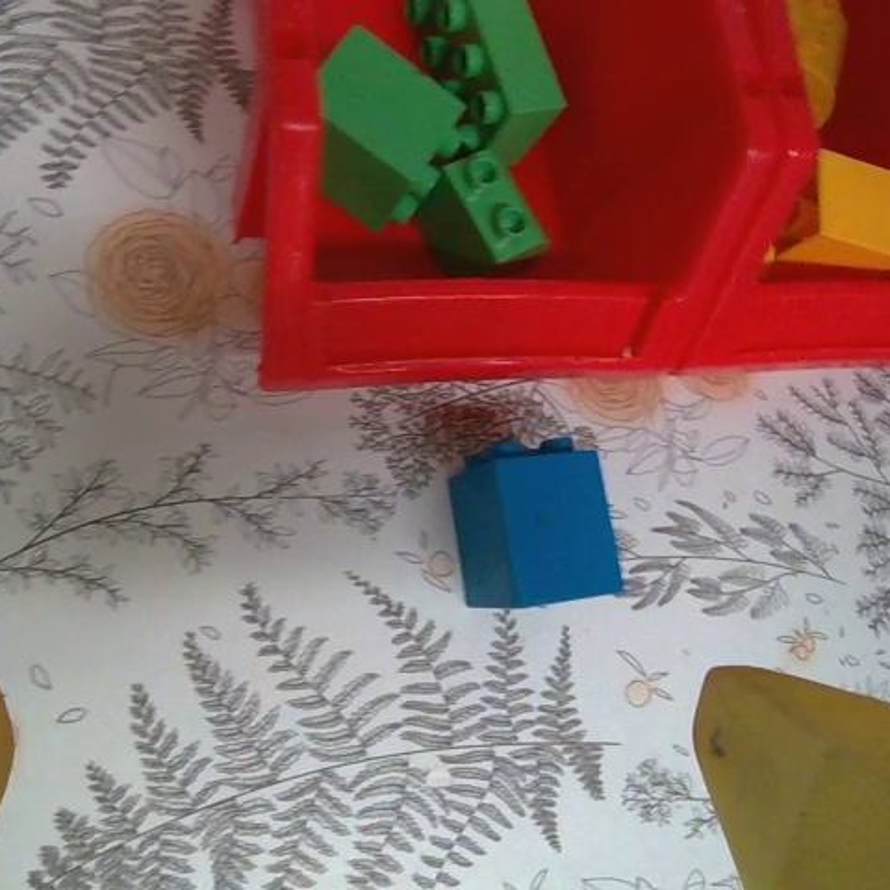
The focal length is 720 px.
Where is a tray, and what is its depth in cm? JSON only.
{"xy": [464, 334], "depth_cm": 18.5}
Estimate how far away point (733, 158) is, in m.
0.171
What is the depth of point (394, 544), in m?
0.208
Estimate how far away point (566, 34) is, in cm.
23.2
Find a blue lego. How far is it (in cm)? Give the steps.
Pixel: (534, 529)
Endpoints: (523, 447), (546, 604)
Apparent size = sqrt((546 - 523)^2 + (604 - 447)^2) = 159 px
Physical size: about 4.2 cm
Distance = focal length * physical size / apparent size = 720 * 4.2 / 159 = 19.0 cm
